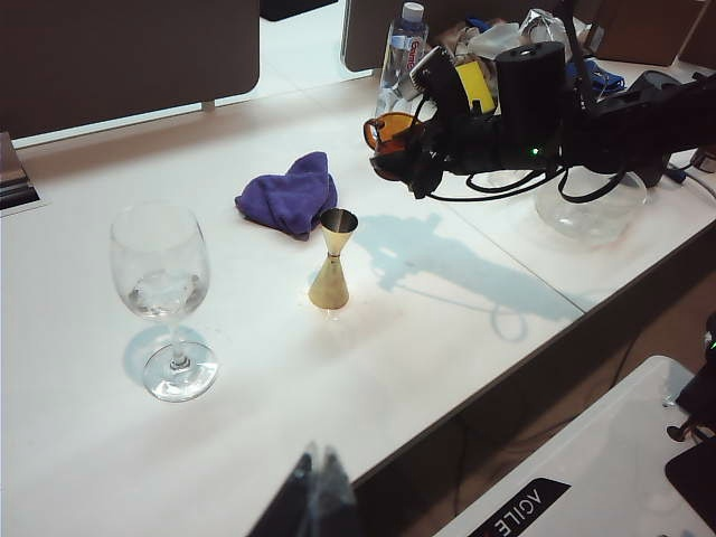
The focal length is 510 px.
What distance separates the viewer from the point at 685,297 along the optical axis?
1.815m

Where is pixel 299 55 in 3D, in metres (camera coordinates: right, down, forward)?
(-0.156, -0.492, 1.167)

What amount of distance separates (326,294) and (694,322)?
1.600 metres

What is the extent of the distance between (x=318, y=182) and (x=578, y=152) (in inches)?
14.92

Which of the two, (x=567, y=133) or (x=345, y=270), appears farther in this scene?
(x=345, y=270)

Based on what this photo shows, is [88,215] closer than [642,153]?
No

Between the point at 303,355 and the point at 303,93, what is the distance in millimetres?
648

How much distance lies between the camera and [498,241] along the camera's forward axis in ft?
2.572

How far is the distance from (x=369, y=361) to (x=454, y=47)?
796 millimetres

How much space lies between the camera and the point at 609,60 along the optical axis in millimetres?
1416

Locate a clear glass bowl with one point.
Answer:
(592,206)

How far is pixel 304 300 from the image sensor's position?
644 mm

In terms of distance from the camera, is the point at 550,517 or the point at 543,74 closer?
the point at 543,74

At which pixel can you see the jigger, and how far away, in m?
(332,263), 0.611 m

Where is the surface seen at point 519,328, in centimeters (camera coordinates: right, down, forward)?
(19.7, 7.6, 65.9)

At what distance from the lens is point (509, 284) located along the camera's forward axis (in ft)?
2.347

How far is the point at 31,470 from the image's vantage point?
457 mm

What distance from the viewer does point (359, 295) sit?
0.664 meters

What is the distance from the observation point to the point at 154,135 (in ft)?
2.831
